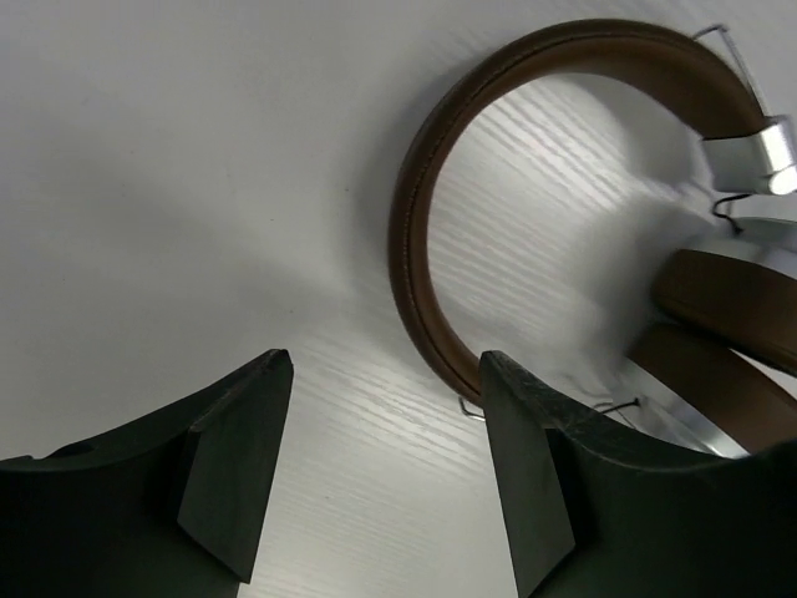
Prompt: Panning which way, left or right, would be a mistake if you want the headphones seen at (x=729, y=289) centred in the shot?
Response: left

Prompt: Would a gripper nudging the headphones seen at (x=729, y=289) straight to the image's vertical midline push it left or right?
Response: left

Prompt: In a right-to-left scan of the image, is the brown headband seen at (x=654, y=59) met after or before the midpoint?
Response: before

